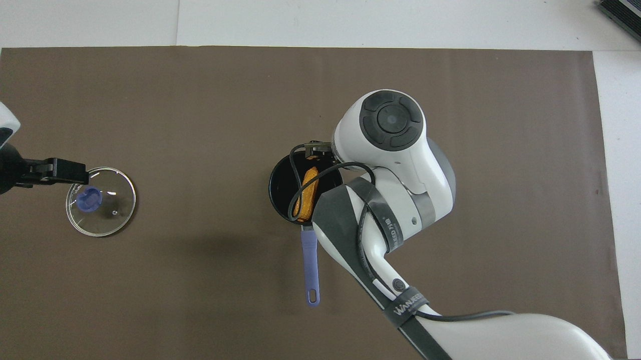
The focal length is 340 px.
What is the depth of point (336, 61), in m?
0.928
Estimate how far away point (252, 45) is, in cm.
93.1
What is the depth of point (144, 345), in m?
0.809
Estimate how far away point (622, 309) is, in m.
0.848
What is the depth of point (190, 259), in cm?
85.2
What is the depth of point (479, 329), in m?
0.339
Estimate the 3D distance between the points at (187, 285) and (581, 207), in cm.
101.3
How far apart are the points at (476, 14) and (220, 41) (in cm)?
71.1
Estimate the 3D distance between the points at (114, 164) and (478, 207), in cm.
94.1
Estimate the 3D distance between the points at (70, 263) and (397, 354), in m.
0.826
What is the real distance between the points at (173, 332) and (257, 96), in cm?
62.1
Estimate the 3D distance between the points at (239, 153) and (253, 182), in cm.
8.3
